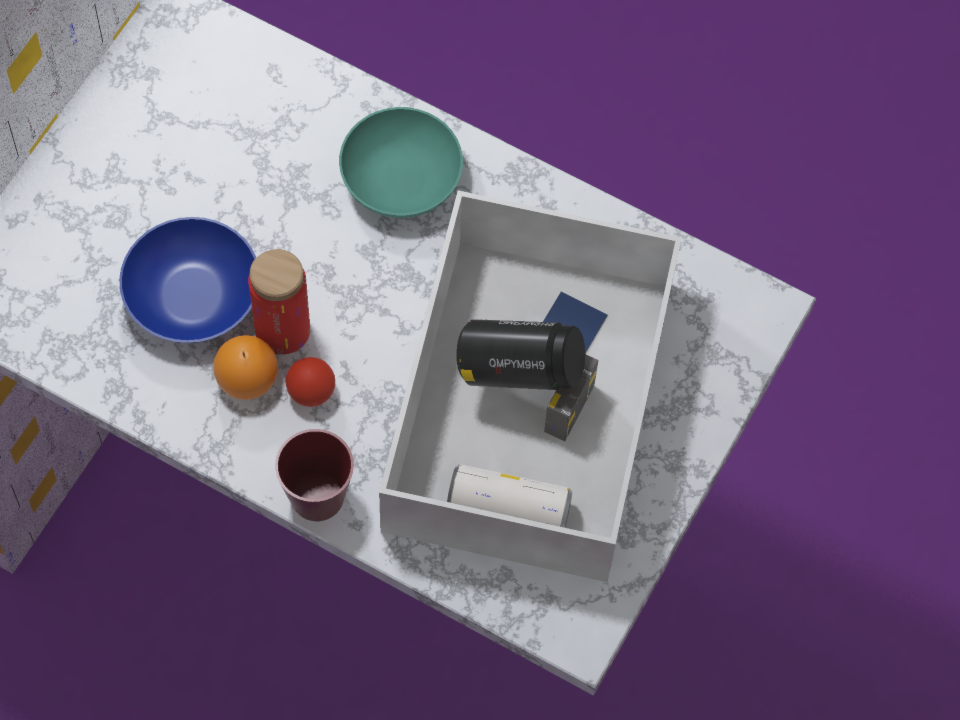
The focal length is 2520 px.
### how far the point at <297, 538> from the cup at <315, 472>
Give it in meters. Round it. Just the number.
0.9

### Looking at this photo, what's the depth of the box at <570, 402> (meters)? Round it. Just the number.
2.8

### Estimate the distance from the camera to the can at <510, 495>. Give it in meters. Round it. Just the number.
2.8

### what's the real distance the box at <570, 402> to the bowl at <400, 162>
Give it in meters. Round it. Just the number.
0.4

